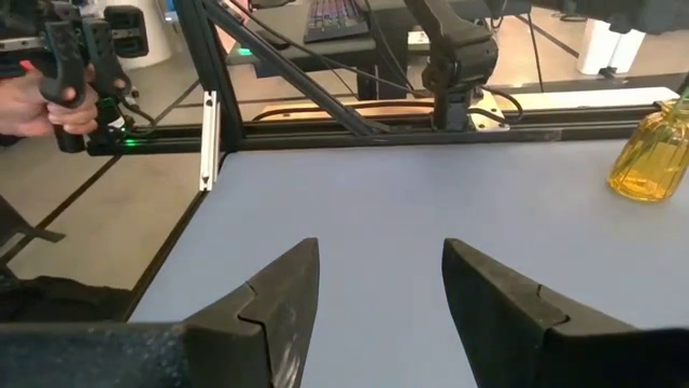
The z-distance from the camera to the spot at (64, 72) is 32.6 cm.
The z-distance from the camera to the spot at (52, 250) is 157.5 cm.
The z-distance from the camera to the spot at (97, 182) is 201.7 cm.
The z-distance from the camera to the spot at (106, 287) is 37.2 cm.
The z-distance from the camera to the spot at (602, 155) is 48.8 cm.
